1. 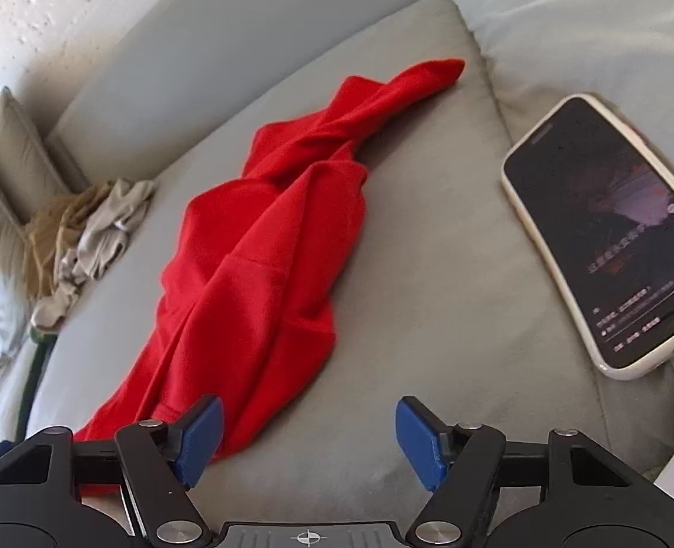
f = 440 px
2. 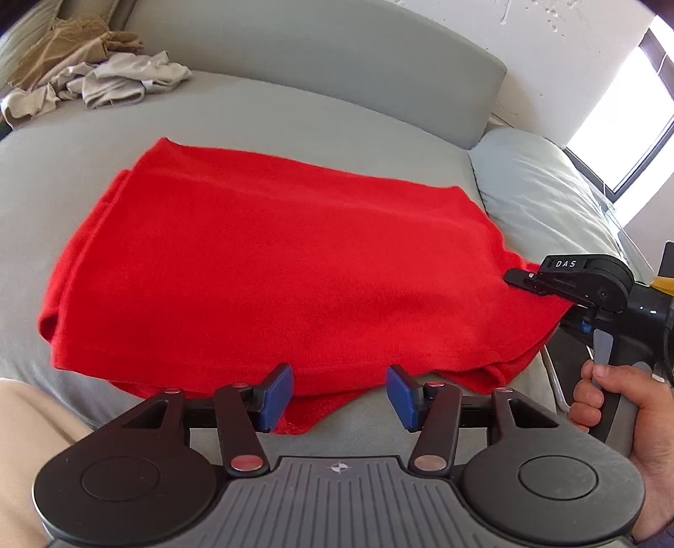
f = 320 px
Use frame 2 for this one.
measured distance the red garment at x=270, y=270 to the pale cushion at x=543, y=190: 498 mm
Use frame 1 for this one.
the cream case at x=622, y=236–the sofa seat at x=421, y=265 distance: 123 mm
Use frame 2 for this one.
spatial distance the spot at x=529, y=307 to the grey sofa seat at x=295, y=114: 405 mm
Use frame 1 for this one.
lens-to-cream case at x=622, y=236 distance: 175 mm
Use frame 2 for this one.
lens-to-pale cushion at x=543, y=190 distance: 443 mm
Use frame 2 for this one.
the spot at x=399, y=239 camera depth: 264 mm
